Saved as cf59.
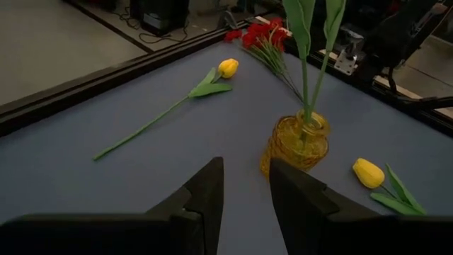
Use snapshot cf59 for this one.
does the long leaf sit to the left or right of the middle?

right

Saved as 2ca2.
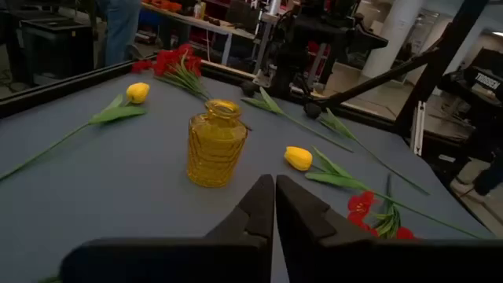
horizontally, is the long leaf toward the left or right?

left

